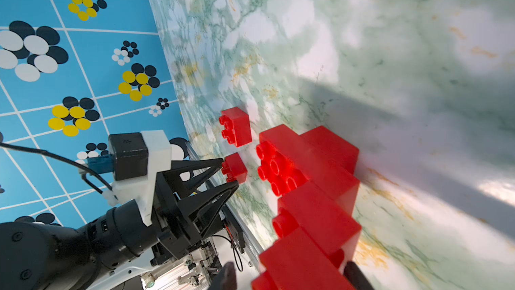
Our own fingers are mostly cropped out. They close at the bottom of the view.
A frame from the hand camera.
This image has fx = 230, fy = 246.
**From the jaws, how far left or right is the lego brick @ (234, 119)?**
left 5.2 centimeters

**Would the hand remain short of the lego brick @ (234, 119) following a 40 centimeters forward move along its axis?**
no

